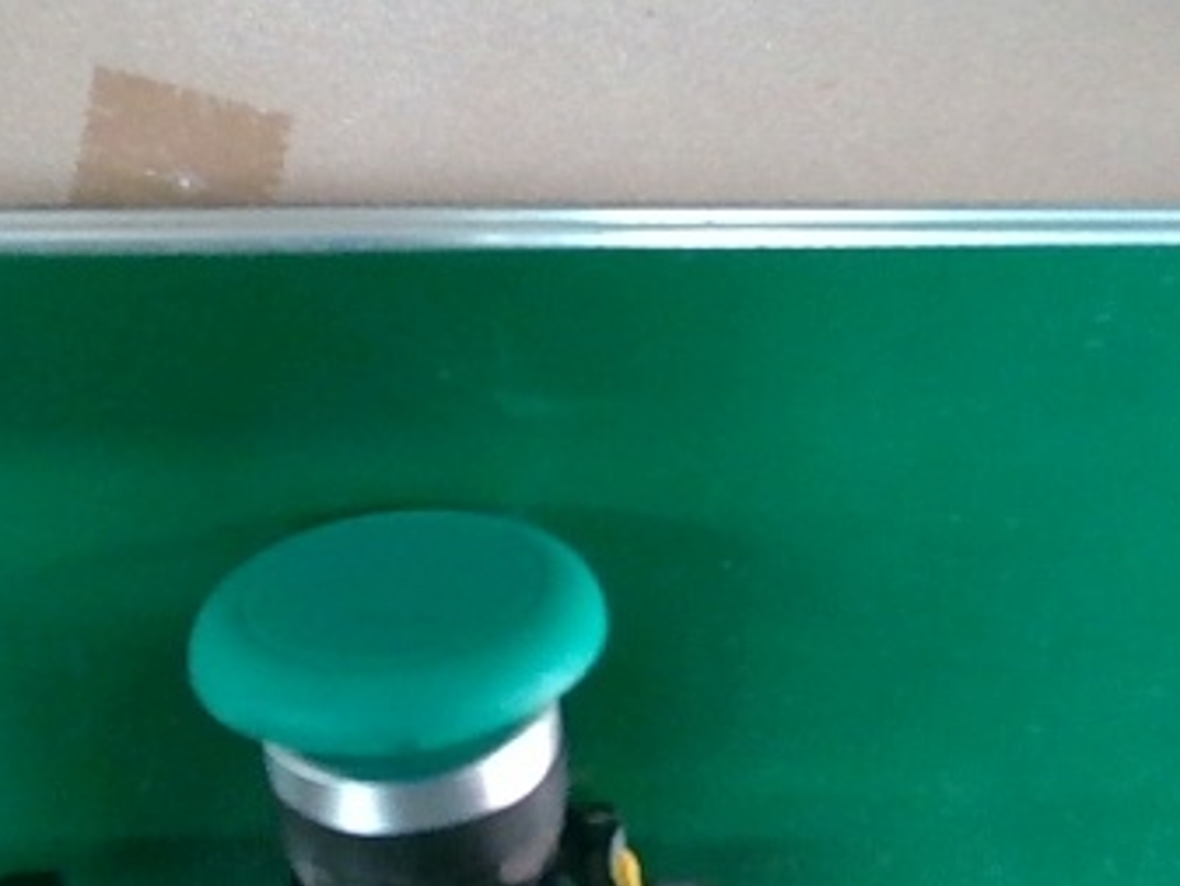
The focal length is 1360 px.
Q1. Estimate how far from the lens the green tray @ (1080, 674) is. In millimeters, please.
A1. 151 millimetres

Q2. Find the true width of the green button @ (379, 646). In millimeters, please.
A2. 38 millimetres

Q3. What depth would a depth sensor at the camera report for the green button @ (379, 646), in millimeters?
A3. 121 millimetres

